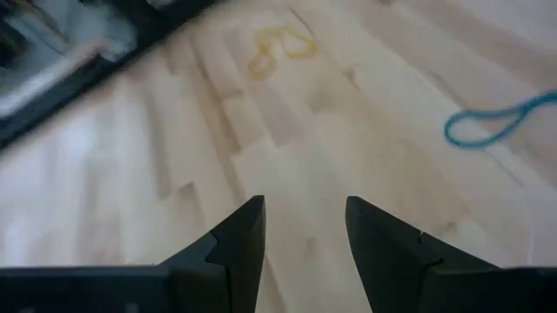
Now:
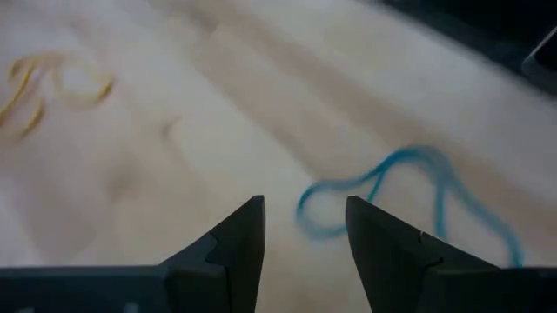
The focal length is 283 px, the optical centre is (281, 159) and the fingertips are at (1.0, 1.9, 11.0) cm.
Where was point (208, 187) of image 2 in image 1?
[379, 110]
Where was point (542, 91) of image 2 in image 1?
out of view
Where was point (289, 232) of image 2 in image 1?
[437, 143]
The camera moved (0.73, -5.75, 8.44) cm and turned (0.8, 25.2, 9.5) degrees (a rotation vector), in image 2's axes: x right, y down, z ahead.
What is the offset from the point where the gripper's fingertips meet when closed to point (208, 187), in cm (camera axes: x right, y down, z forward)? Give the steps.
Match in image 1: (379, 110)
Lens distortion: small
Without the rotation = (379, 110) rotated by (-0.8, -25.2, -9.5) degrees = (243, 112)
Parallax in y = 112 - 187 = -75 px
Pixels from centre = 112 - 159 = -47 px
Depth = (focal length × move down - pixels from centre × move ahead) / parallax = (283 × (-5.75) - (-47) × 8.44) / (-75) = (-1627.25 - (-396.68)) / (-75) = -1230.57 / (-75) = 16.4 cm
Right of the camera = (x - centre x) × depth / focal length = (208 - 281) × 16.4 / 283 = -4.2 cm
Down from the camera = (y - centre y) × depth / focal length = (187 - 159) × 16.4 / 283 = 1.6 cm
From the fingertips = (right, down, depth) - fingertips = (-4.2, 1.6, 16.4) - (1.0, 1.9, 11.0) = (-5.2, -0.3, 5.4) cm
Between the fingers? no
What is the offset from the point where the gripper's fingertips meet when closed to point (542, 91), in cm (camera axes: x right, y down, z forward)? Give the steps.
Match in image 1: out of view, so can't triangulate
Depth ≈ 17.2 cm
Right of the camera ≈ 16.1 cm
Down from the camera ≈ -4.2 cm
From the fingertips = (right, down, depth) - fingertips = (16.1, -4.2, 17.2) - (1.0, 1.9, 11.0) = (15.1, -6.1, 6.2) cm
Between the fingers? no
